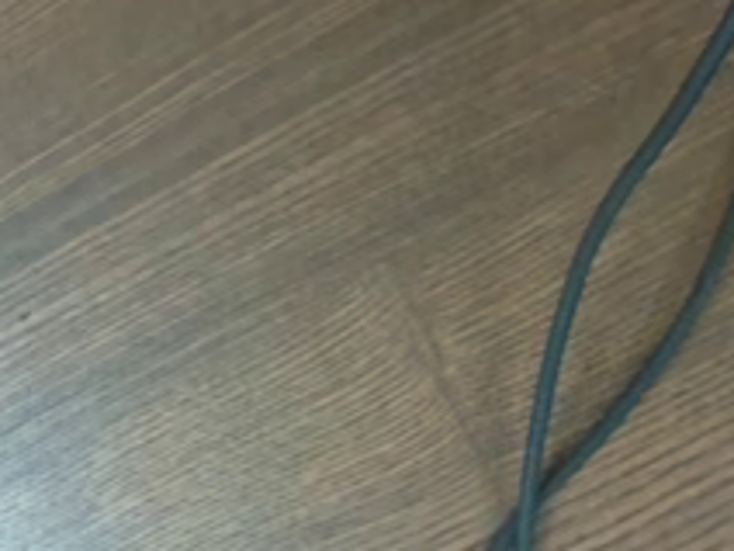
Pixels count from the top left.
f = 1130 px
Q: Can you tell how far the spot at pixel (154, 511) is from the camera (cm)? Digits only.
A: 29.2
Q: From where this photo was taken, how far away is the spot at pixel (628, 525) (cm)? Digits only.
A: 27.4
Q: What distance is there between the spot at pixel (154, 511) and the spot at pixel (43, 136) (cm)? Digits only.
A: 10.5
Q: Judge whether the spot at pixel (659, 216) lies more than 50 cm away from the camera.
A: No
